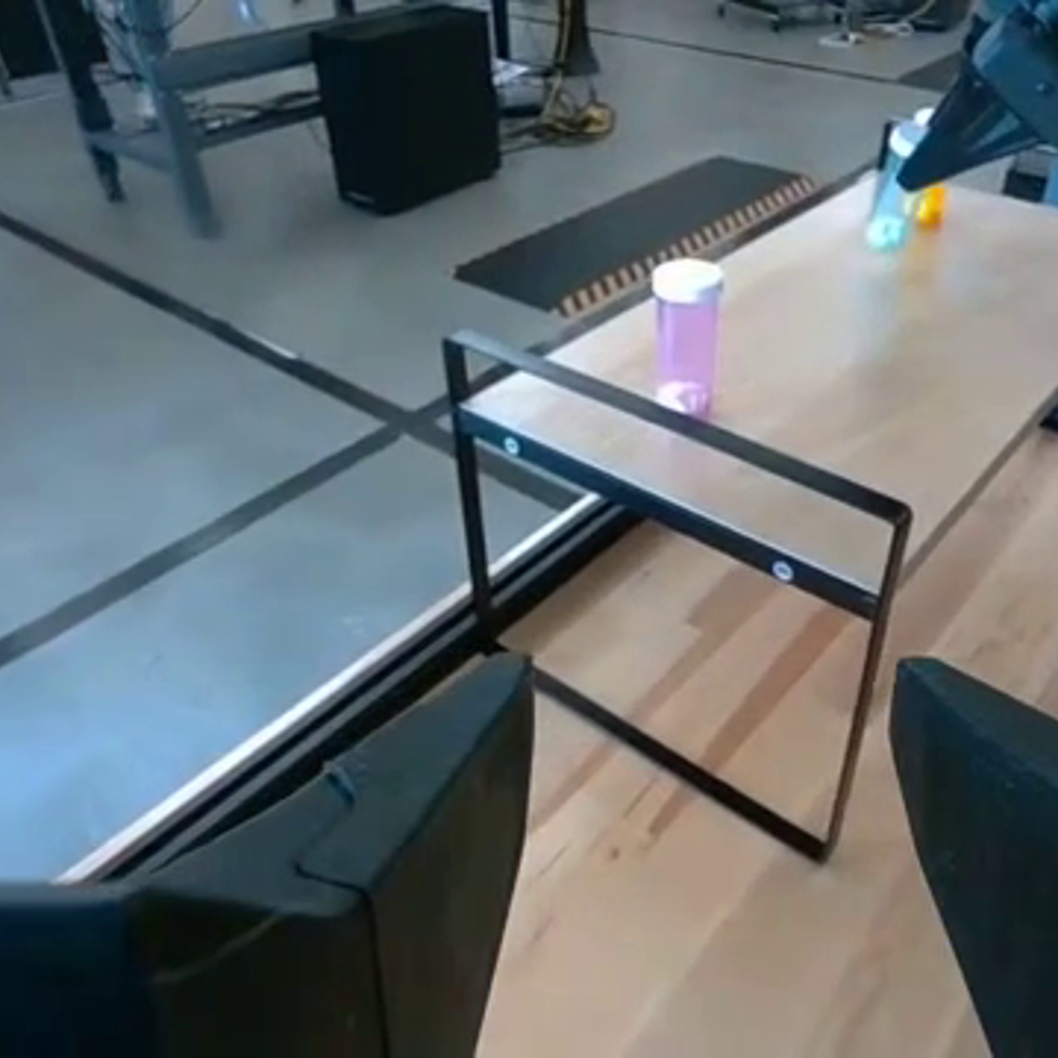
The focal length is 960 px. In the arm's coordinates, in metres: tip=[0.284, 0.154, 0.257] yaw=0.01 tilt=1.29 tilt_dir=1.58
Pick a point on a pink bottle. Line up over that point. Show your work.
Pink bottle: pixel (686, 280)
Going straight down, the gripper lands: below the image
Gap right in the image ≈ 0.006 m
Gap up in the image ≈ 0.272 m
Image right, in the arm's axes = (cos(yaw), sin(yaw)) = (cos(0.01), sin(0.01)) = (1.000, 0.010)
Image up, in the arm's axes = (-sin(yaw), cos(yaw)) = (-0.010, 1.000)
Move = gap right · image right + gap up · image up = 0.006 · (1.000, 0.010) + 0.272 · (-0.010, 1.000) = (0.003, 0.272) m
New position = tip + move = (0.284, 0.154) + (0.003, 0.272) = (0.287, 0.426) m
Distance to move = √(0.003² + 0.272²) = 0.272 m
Lined up to begin with (within 0.02 m)? 0.272 ≥ 0.02, so no
